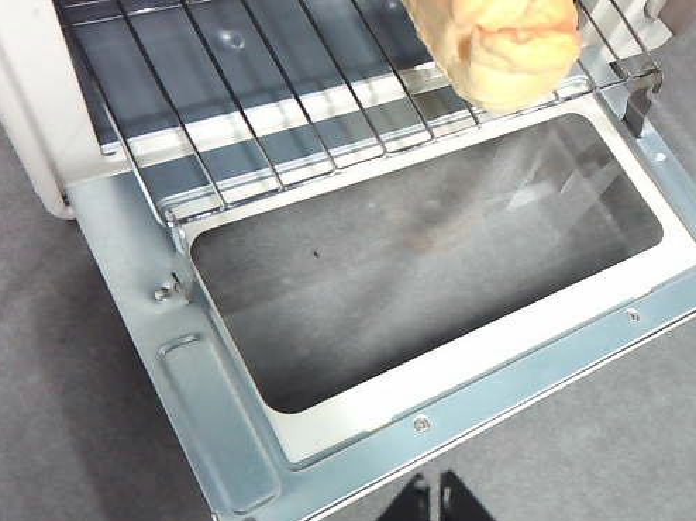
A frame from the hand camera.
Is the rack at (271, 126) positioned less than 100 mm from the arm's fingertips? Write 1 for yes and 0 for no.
0
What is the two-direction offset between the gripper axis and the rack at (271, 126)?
74 mm to the left, 61 mm up
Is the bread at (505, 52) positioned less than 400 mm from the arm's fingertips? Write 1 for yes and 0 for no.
1
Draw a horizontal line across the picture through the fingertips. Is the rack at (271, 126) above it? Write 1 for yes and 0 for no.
1
